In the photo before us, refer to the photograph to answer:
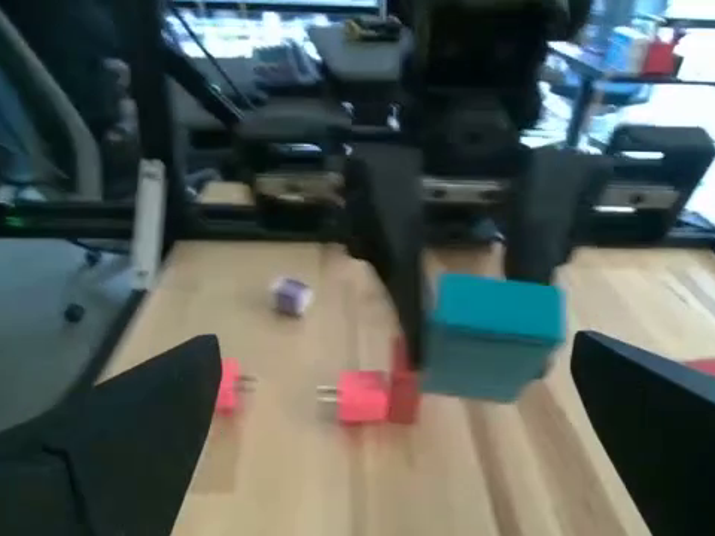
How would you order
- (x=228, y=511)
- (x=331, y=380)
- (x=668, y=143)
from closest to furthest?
1. (x=668, y=143)
2. (x=228, y=511)
3. (x=331, y=380)

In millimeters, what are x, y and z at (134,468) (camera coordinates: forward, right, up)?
(73, -34, -30)

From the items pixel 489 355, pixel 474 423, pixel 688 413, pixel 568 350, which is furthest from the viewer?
pixel 568 350

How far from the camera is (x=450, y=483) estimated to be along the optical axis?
0.352 m

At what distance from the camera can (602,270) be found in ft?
1.986

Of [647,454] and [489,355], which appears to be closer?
[647,454]

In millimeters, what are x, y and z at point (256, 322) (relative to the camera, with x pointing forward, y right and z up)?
(499, -104, -56)

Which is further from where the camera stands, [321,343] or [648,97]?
[648,97]

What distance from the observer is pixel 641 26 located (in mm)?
2007

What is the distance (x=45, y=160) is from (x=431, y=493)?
1.570 meters

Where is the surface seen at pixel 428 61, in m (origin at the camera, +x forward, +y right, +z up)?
(0.185, 0.027, 0.079)

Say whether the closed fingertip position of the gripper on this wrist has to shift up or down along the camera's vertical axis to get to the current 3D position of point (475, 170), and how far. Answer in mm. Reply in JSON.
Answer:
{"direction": "up", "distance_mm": 58}

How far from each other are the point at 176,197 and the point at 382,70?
49.8cm

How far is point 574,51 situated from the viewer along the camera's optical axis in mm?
2406

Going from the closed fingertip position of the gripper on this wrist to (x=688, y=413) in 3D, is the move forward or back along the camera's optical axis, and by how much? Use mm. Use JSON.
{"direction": "back", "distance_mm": 35}

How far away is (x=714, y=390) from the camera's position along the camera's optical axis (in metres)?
0.075

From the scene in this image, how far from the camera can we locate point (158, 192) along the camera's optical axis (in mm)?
568

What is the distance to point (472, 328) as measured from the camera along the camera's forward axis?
0.410 ft

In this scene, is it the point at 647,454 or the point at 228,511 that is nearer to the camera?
the point at 647,454

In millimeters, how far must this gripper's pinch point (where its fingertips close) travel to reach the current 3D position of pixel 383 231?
69

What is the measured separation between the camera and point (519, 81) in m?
0.188

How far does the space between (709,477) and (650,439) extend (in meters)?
0.012

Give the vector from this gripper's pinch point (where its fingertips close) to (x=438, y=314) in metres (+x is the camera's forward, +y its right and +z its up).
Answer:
(0.018, 0.010, 0.006)

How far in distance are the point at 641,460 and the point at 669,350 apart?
47.9 cm

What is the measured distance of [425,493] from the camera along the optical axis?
344 mm

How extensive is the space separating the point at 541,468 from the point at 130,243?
54.3cm

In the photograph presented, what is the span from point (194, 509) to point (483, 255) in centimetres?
44.2
